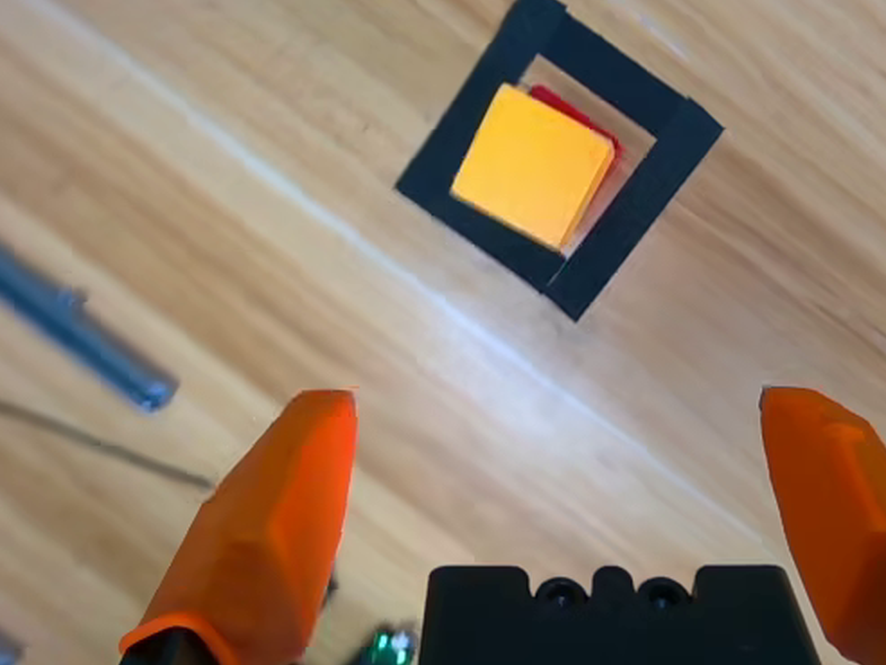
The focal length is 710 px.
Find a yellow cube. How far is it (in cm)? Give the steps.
Location: (534, 169)
Edge pixels: (475, 136), (590, 199)
Apparent size = √((590 - 475)² + (199 - 136)²) = 131 px
True size ≈ 4.3 cm
Distance from the camera = focal length × true size / apparent size = 710 × 4.3 / 131 = 23.3 cm
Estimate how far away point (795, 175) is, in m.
0.290
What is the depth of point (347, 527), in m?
0.346
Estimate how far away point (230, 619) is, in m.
0.091
